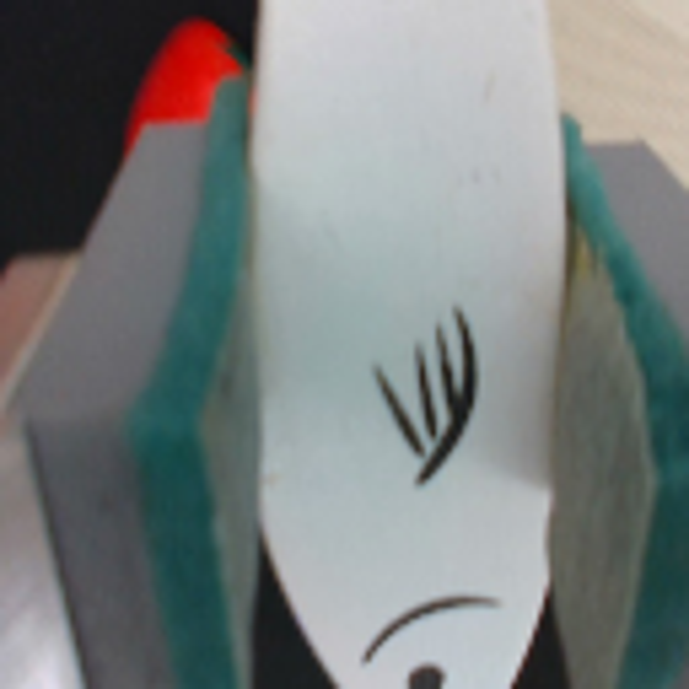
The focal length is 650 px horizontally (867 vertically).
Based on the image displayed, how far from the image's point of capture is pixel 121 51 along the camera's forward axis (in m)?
0.26

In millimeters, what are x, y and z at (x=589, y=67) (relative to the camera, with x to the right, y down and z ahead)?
(97, -84, 261)

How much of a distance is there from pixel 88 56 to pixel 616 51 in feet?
0.68

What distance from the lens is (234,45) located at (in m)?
0.25

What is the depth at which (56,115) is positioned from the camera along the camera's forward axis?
0.869ft

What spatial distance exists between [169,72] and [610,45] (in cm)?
17.0

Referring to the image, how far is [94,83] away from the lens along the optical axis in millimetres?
262

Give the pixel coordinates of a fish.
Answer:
[406, 298]

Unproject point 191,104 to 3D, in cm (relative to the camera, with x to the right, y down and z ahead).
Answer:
(-5.6, -6.8, 24.3)

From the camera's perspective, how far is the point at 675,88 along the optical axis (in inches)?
10.38

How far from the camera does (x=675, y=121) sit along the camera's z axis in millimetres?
267

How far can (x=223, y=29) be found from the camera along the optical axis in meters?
0.25

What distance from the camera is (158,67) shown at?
9.82 inches
